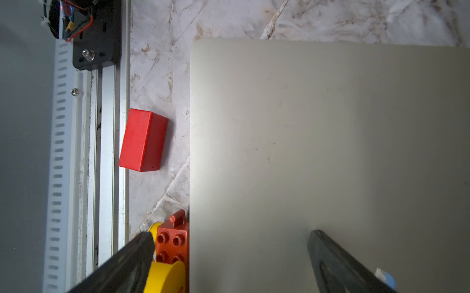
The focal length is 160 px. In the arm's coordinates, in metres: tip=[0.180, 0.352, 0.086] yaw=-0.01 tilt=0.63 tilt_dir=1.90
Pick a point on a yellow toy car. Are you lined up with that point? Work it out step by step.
Yellow toy car: pixel (170, 253)
Where the gripper would land, going straight down: (249, 209)
Gap right in the picture ≈ -0.069 m
Gap up in the picture ≈ -0.035 m
Picture right, in the arm's axes = (cos(yaw), sin(yaw)) = (cos(-0.01), sin(-0.01)) = (1.000, -0.010)
Picture up, in the arm's axes = (-sin(yaw), cos(yaw)) = (0.010, 1.000)
Move = gap right × picture right + gap up × picture up = -0.069 × (1.000, -0.010) + (-0.035) × (0.010, 1.000) = (-0.069, -0.034) m
New position = tip + move = (0.180, 0.352) + (-0.069, -0.034) = (0.111, 0.318) m
Distance to move = √((-0.069)² + (-0.034)²) = 0.077 m
Lined up (within 0.02 m)? 0.077 ≥ 0.02, so no
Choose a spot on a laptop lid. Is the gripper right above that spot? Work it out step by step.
Laptop lid: pixel (318, 139)
Where the gripper would land, going straight down: (249, 209)
Gap right in the picture ≈ 0.051 m
Gap up in the picture ≈ 0.056 m
Picture right, in the arm's axes = (cos(yaw), sin(yaw)) = (cos(-0.01), sin(-0.01)) = (1.000, -0.010)
Picture up, in the arm's axes = (-sin(yaw), cos(yaw)) = (0.010, 1.000)
Move = gap right × picture right + gap up × picture up = 0.051 × (1.000, -0.010) + 0.056 × (0.010, 1.000) = (0.052, 0.055) m
New position = tip + move = (0.180, 0.352) + (0.052, 0.055) = (0.232, 0.407) m
Distance to move = √(0.052² + 0.055²) = 0.076 m
Lined up (within 0.02 m)? 0.076 ≥ 0.02, so no
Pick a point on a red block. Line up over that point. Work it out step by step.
Red block: pixel (144, 140)
Where the gripper would land, going straight down: (249, 209)
Gap right in the picture ≈ -0.103 m
Gap up in the picture ≈ 0.063 m
Picture right, in the arm's axes = (cos(yaw), sin(yaw)) = (cos(-0.01), sin(-0.01)) = (1.000, -0.010)
Picture up, in the arm's axes = (-sin(yaw), cos(yaw)) = (0.010, 1.000)
Move = gap right × picture right + gap up × picture up = -0.103 × (1.000, -0.010) + 0.063 × (0.010, 1.000) = (-0.102, 0.064) m
New position = tip + move = (0.180, 0.352) + (-0.102, 0.064) = (0.078, 0.416) m
Distance to move = √((-0.102)² + 0.064²) = 0.120 m
Lined up before moving (within 0.02 m)? 0.120 ≥ 0.02, so no
